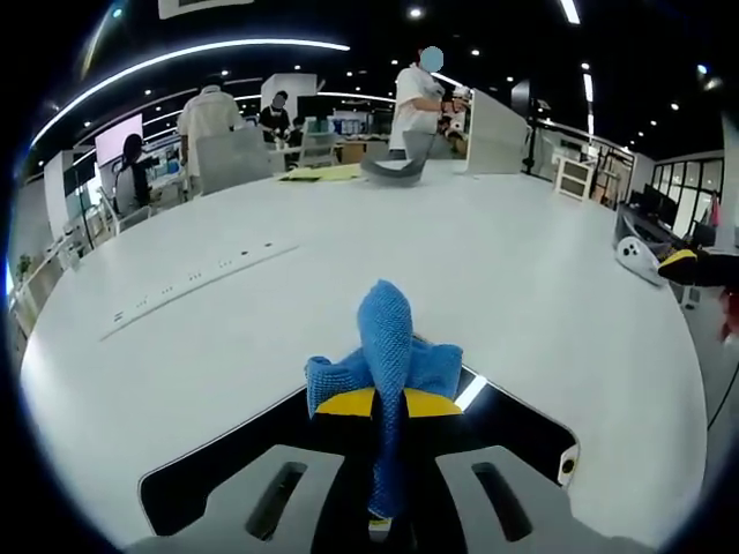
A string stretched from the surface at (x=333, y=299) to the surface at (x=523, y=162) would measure 194.7 cm.
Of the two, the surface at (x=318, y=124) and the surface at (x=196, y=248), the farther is the surface at (x=318, y=124).
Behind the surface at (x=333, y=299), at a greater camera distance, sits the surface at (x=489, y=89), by 390.2 cm.
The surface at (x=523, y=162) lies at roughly 148.7 cm from the camera.
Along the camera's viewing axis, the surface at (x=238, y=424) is 10.8 cm out.
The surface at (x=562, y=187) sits 89.8 cm from the camera.
